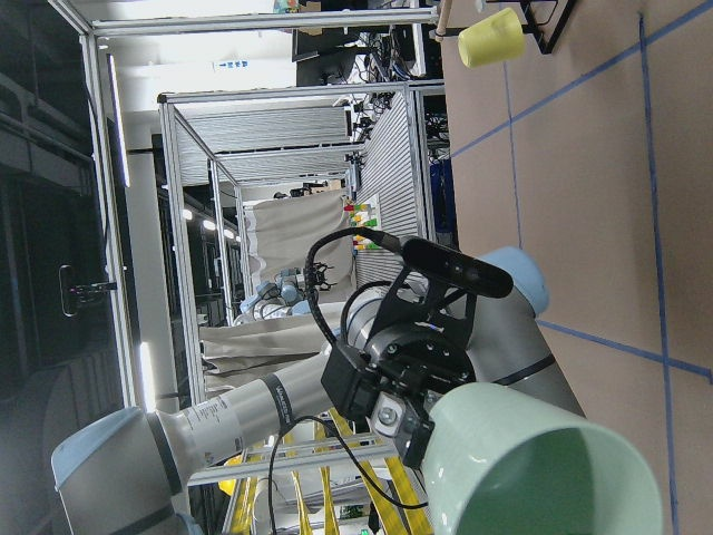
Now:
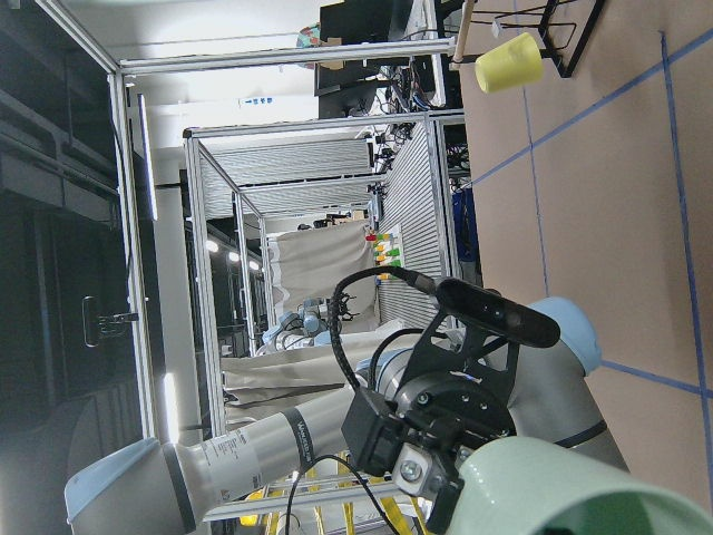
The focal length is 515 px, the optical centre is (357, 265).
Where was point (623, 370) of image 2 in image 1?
[591, 339]
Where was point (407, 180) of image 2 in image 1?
[385, 150]
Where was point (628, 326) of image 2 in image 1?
[598, 297]
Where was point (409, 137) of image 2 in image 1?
[388, 107]
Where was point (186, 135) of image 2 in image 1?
[161, 100]
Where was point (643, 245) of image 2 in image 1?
[614, 221]
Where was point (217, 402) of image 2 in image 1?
[196, 371]
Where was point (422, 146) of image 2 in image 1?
[402, 116]
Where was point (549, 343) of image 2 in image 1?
moved
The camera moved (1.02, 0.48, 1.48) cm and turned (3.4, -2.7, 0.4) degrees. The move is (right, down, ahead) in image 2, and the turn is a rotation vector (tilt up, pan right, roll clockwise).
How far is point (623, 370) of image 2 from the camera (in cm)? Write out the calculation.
In image 1: (591, 339)
Lens distortion: small
Without the rotation = (591, 339) rotated by (-3.4, 2.7, -0.4) degrees = (624, 371)
Disparity in x = 624 - 623 = 1 px, too small to triangulate
Estimated depth ≈ 78.0 cm
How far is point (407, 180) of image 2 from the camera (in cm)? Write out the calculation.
In image 1: (385, 150)
Lens distortion: small
Without the rotation = (385, 150) rotated by (-3.4, 2.7, -0.4) degrees = (408, 181)
Disparity in x = 408 - 407 = 1 px, too small to triangulate
Estimated depth ≈ 251.3 cm
